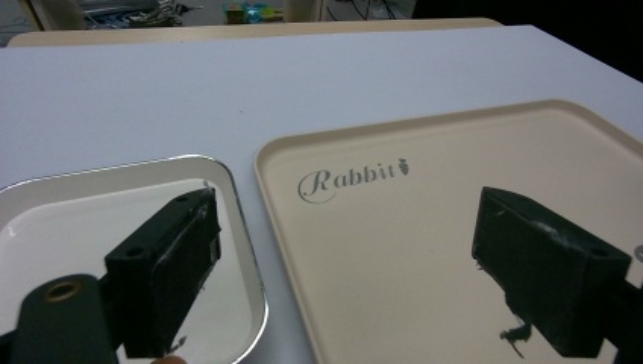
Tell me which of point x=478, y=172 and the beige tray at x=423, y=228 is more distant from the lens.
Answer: Point x=478, y=172 is deeper.
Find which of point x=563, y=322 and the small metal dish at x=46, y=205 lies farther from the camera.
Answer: It's the small metal dish at x=46, y=205.
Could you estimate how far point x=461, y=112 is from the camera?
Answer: 34.6 centimetres, roughly.
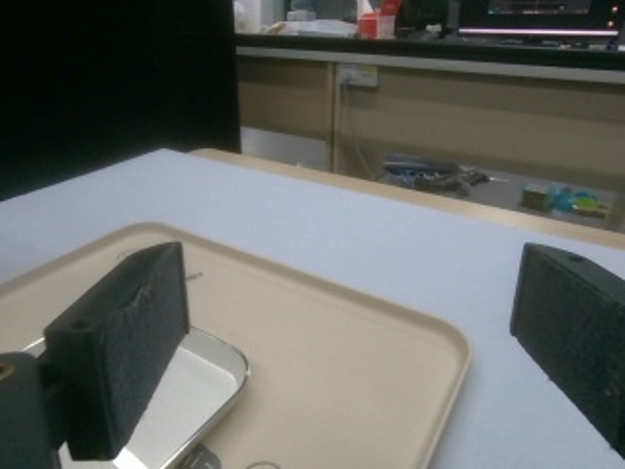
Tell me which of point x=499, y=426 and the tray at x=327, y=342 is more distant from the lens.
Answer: The tray at x=327, y=342 is deeper.
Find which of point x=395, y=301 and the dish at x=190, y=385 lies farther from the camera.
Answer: It's point x=395, y=301.
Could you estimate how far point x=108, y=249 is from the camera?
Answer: 44.3 centimetres, roughly.
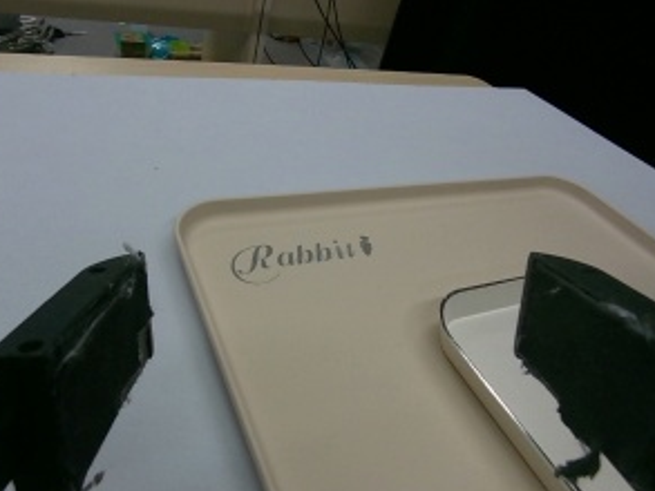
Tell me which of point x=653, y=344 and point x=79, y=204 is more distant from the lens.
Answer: Point x=79, y=204 is deeper.
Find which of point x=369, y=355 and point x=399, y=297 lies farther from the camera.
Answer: It's point x=399, y=297.
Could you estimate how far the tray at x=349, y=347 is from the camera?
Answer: 26.5 centimetres, roughly.
